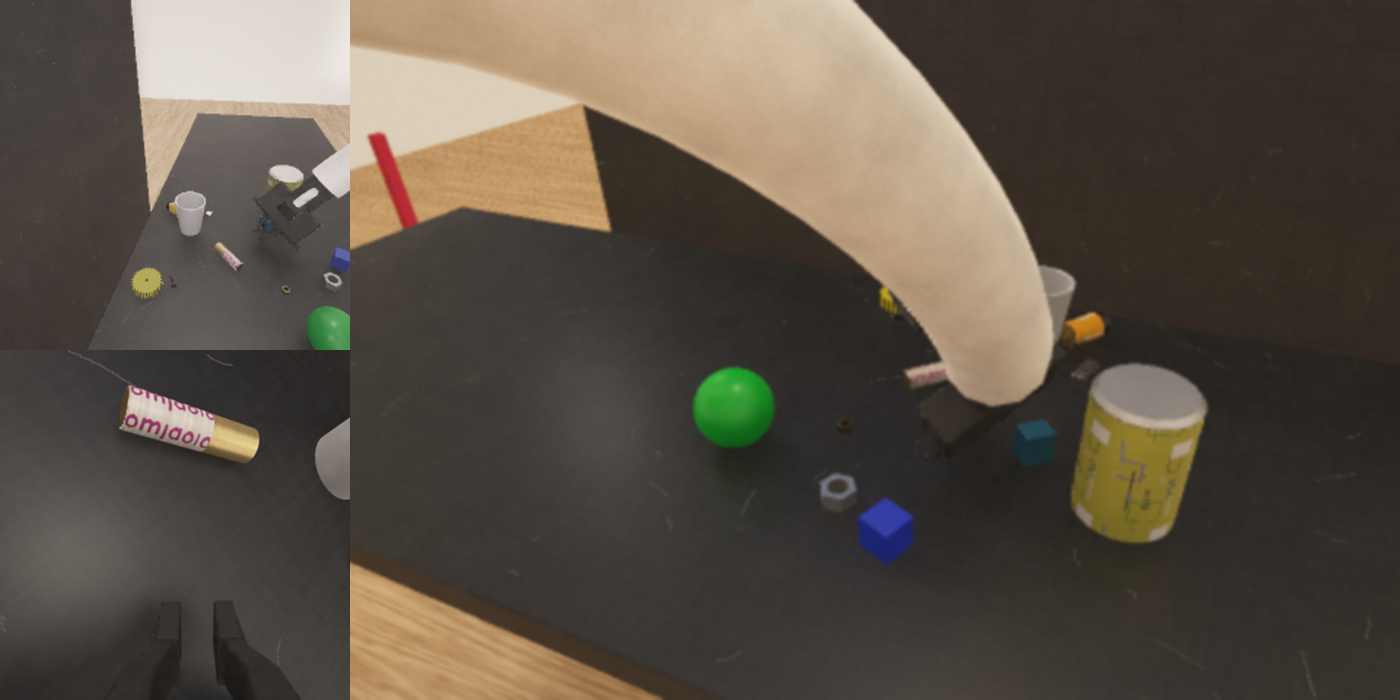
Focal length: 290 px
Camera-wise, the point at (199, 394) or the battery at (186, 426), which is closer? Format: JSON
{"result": "battery at (186, 426)"}
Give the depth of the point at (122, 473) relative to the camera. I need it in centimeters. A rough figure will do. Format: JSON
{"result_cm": 13}
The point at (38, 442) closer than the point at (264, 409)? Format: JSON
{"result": true}
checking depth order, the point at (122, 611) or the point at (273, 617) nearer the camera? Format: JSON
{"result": "point at (122, 611)"}
